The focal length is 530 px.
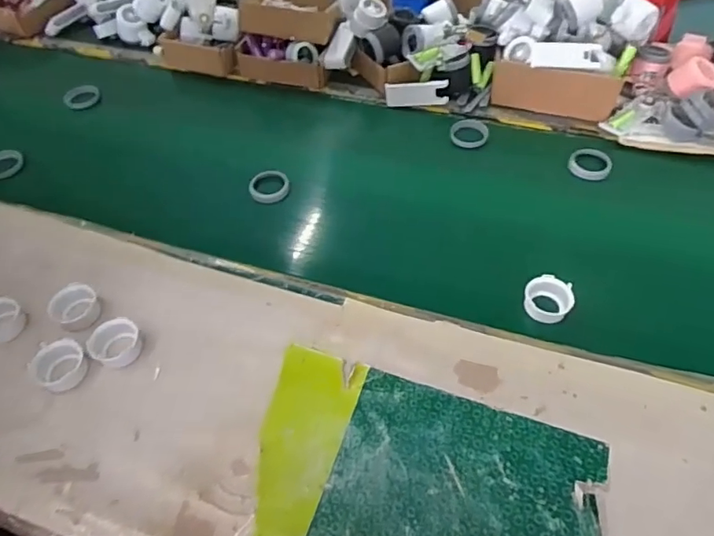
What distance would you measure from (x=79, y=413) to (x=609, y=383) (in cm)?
56.4

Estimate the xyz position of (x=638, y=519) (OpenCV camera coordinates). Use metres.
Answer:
(0.256, 0.229, 0.489)

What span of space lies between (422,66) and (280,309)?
496 millimetres

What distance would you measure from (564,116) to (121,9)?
851 mm

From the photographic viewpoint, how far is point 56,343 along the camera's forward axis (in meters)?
0.588

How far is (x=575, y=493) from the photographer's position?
19.50 inches

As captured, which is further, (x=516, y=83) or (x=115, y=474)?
(x=516, y=83)

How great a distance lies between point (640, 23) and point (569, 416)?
24.83 inches

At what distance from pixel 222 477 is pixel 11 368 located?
0.280m

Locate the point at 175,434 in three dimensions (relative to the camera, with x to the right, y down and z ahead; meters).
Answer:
(-0.185, 0.169, 0.541)

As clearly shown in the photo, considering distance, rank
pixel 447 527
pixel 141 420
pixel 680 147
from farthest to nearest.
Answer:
pixel 680 147 → pixel 141 420 → pixel 447 527

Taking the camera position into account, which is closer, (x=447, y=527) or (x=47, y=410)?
(x=447, y=527)

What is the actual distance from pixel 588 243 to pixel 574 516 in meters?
0.510

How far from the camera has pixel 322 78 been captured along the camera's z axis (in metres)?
0.944

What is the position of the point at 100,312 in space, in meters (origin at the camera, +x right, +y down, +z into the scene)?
(-0.314, 0.054, 0.643)

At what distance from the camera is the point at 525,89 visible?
840 millimetres

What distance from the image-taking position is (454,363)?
0.584 metres

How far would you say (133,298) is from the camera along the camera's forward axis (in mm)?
655

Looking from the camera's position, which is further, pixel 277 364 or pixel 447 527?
pixel 277 364

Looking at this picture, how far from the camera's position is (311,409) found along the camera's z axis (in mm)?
557

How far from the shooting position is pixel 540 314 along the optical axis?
628 millimetres

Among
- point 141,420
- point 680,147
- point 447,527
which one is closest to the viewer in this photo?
point 447,527

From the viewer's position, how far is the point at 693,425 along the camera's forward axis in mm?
537
